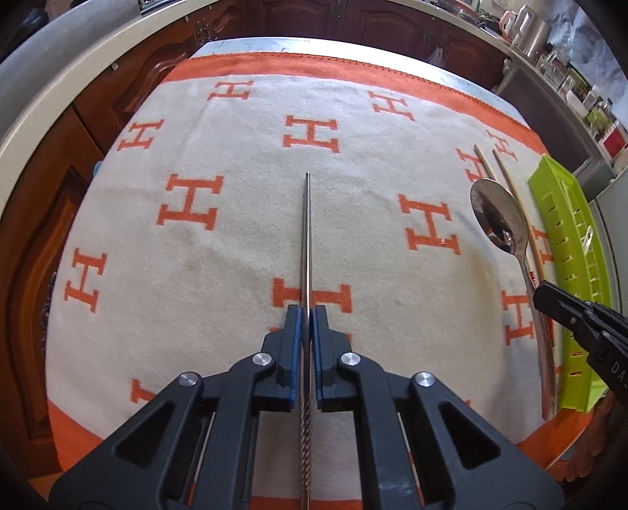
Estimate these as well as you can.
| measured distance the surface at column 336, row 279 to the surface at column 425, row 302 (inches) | 2 |
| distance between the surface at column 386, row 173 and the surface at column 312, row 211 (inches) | 3 |
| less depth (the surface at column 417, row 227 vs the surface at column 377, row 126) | surface at column 417, row 227 |
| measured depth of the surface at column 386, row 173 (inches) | 7 |
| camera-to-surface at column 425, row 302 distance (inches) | 5 |
